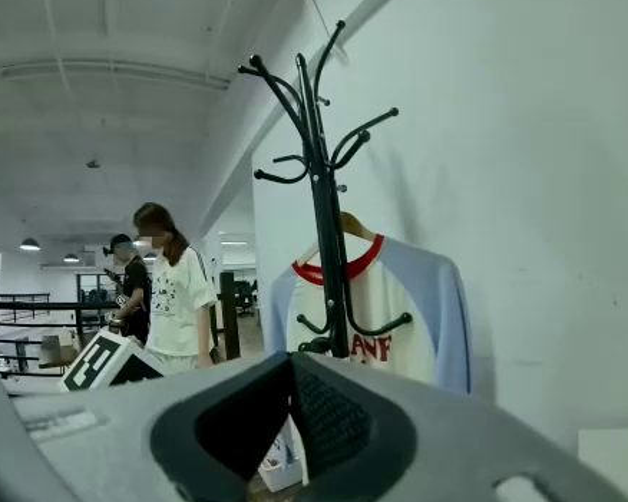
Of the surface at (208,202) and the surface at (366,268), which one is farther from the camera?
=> the surface at (208,202)
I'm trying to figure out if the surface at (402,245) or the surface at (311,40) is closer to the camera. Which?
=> the surface at (402,245)
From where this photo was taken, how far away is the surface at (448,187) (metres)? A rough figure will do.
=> roughly 0.51 m
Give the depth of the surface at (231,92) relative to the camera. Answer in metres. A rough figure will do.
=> roughly 1.98 m
